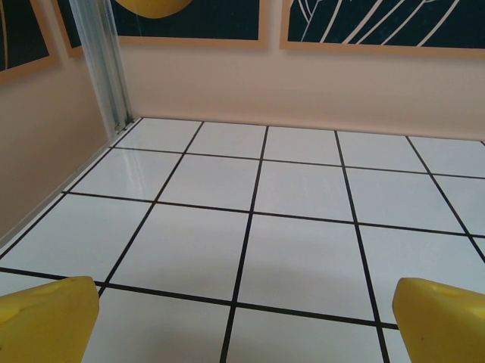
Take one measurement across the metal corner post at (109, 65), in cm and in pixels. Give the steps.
Real size ≈ 5.2 cm
Edges: (89, 71), (121, 62)
Size in pixels = √((121 - 89)² + (71 - 62)²) = 33 px
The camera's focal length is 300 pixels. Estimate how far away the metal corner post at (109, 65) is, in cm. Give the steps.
Depth = focal length · real size / size in pixels = 300 · 5.2 / 33 = 47.3 cm
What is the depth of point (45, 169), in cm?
35.7
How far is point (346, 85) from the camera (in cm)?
44.0
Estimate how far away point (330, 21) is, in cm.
39.9
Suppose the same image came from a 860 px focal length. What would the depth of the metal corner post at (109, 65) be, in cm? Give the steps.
Depth = focal length · real size / size in pixels = 860 · 5.2 / 33 = 135.5 cm
